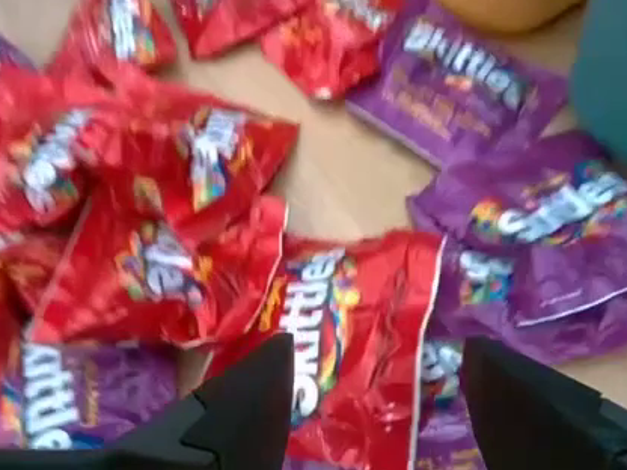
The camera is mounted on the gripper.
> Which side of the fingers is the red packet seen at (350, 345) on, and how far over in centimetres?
Left by 0.7 cm.
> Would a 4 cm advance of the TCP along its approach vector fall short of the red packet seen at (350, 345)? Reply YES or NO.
NO.
